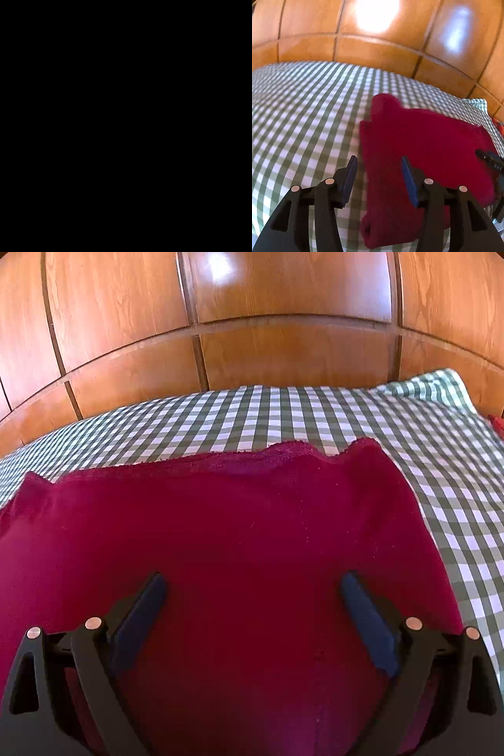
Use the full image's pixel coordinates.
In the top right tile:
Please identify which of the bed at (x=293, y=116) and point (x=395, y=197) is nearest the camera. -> Point (x=395, y=197).
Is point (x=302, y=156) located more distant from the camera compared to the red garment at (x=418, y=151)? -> No.
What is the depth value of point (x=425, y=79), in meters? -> 0.542 m.
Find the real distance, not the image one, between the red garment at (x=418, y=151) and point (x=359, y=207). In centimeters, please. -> 13.8 cm.
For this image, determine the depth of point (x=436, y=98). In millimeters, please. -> 422 mm.
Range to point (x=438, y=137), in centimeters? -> 24.3 cm.
